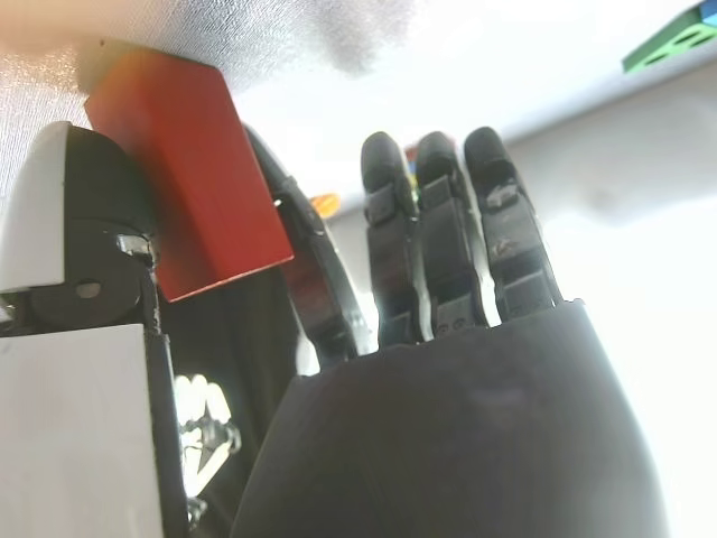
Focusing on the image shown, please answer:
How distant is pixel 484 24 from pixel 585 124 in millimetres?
260

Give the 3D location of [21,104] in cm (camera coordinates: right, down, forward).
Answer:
(-9.2, -4.6, 9.0)

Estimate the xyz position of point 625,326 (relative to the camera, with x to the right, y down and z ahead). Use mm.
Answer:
(229, 38, 349)

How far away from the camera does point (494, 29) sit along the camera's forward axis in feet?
0.424

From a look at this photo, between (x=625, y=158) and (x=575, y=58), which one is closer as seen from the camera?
(x=575, y=58)

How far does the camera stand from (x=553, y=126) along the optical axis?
0.337 metres

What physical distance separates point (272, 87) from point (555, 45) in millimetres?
122

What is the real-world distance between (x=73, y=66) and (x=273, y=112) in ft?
0.218

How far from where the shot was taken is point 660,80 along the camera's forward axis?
0.284 m

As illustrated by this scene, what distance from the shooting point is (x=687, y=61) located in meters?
0.248

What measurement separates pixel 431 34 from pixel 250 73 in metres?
0.060

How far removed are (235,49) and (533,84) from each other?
16.7cm

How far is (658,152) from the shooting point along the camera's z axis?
30.3 centimetres

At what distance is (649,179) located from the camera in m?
0.310

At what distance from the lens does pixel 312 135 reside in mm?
175

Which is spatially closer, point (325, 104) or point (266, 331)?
point (325, 104)

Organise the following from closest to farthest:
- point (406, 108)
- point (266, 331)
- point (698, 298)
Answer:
1. point (406, 108)
2. point (698, 298)
3. point (266, 331)

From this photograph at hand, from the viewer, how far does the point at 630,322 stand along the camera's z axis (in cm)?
34.6

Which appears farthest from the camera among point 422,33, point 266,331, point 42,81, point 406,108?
point 266,331

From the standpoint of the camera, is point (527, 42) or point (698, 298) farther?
point (698, 298)

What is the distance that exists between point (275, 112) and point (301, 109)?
0.011 m

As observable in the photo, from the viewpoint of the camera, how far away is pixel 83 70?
0.086 meters

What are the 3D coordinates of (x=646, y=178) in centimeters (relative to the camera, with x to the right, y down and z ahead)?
(22.3, -9.1, 31.0)
